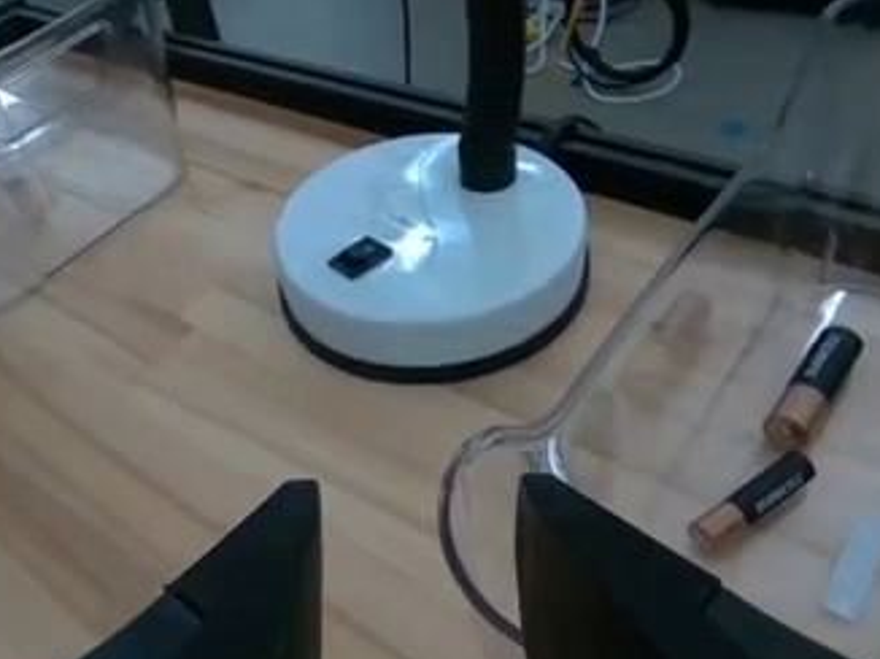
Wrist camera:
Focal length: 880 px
forward end effector travel left to the slim battery near (824, 371) (m) = 0.162
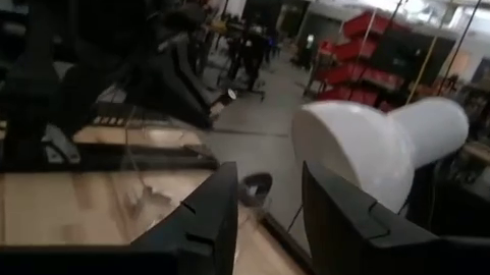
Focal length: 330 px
forward end effector travel left to the lamp near (372, 145) (m) = 0.144
